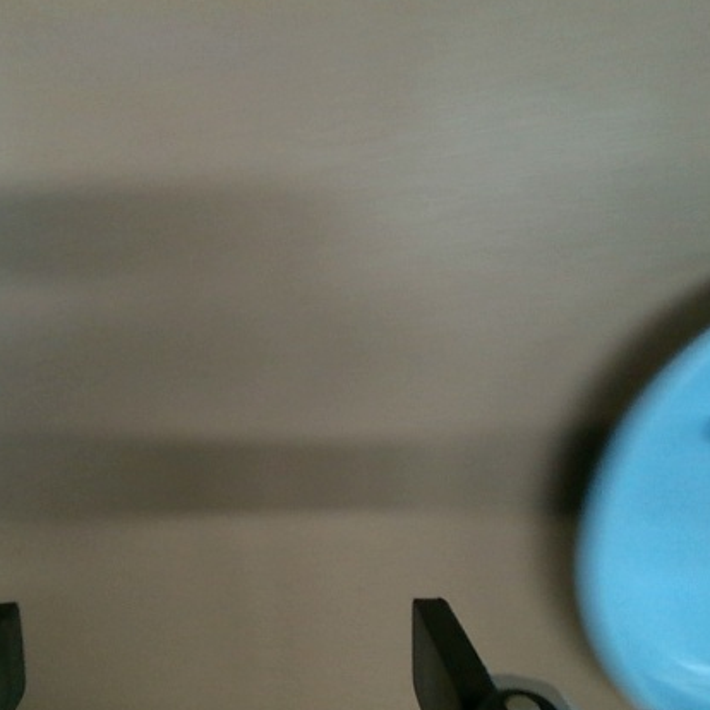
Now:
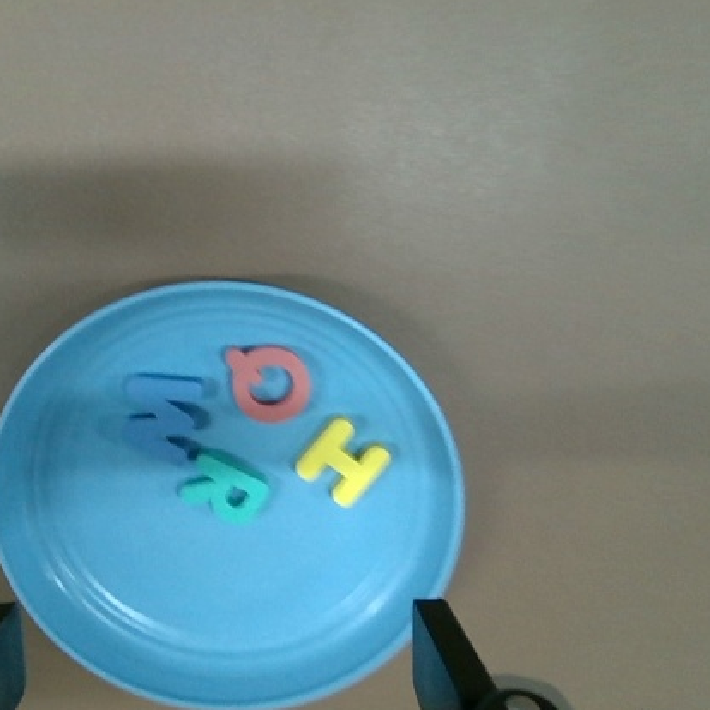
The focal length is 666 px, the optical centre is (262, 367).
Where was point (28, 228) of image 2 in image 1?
[667, 181]
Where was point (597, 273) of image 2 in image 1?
out of view
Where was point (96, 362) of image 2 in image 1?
out of view
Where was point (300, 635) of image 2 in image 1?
out of view
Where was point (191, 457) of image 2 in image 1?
out of view
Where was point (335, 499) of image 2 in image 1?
out of view
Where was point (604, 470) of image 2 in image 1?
out of view
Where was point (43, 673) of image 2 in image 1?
out of view
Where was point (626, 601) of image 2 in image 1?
out of view
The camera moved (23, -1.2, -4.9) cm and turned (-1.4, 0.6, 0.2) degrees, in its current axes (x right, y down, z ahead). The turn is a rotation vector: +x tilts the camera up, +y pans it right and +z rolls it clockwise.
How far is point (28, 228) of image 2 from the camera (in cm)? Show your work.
Same point in image 1: (667, 181)
Lens distortion: small
Without the rotation = (667, 181) rotated by (1.4, -0.6, -0.2) degrees = (660, 163)
Disparity in x = 660 − 28 = 632 px
Pixels from centre = 660 − 262 = 398 px
Depth = (focal length × move right − pixels from centre × move ahead) ÷ disparity = (666 × 23 − 398 × (-4.9)) ÷ 632 = (15318 − (-1950.2)) ÷ 632 = 17268.2 ÷ 632 = 27.3 cm
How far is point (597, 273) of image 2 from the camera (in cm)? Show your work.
Same point in image 1: out of view, so can't triangulate
Depth ≈ 27.0 cm
